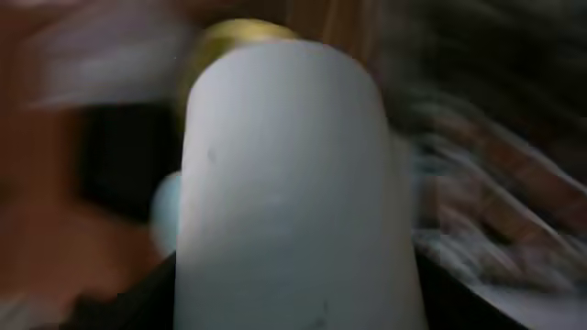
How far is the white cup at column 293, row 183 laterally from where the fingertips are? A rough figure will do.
Approximately 1 millimetre to the right.
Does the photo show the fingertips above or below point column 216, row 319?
The fingertips appear above point column 216, row 319 in the photo.
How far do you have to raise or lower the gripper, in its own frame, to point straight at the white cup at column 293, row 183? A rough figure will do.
Should be 37 millimetres up.
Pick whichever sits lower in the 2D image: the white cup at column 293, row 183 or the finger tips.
In the 2D image, the finger tips appear lower than the white cup at column 293, row 183.
